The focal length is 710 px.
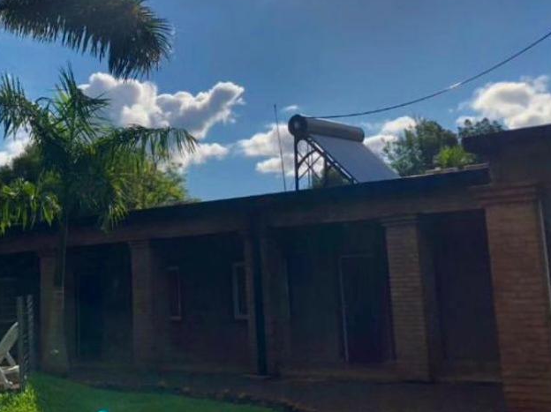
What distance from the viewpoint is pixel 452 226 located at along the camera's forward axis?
45.8 ft

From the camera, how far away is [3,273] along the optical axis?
2005 centimetres

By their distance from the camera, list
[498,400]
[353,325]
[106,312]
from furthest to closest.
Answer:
1. [106,312]
2. [353,325]
3. [498,400]

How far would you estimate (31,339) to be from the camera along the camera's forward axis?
33.4 feet

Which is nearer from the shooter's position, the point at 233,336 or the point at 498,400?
the point at 498,400

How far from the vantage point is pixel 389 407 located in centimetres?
976

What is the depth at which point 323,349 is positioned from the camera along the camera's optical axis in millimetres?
15514

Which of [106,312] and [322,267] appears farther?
[106,312]

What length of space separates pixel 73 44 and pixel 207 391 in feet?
22.5

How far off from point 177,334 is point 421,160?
36.5m

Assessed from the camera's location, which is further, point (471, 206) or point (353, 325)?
point (353, 325)

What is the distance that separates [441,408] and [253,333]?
460cm

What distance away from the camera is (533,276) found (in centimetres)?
823

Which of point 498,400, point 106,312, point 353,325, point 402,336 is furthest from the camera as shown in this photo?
point 106,312

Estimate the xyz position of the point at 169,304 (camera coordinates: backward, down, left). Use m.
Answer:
(-16.72, 2.32, 2.52)

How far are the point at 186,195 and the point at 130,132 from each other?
116ft

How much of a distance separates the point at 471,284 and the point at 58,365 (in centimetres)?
774

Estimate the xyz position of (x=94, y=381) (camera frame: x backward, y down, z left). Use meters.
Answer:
(-12.38, 3.06, 3.17)

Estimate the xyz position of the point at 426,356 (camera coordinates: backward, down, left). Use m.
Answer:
(-11.73, 2.38, -2.39)

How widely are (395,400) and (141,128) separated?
18.7ft

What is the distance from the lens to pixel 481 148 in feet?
27.9

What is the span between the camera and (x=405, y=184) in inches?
466

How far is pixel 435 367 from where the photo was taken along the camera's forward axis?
11898 mm
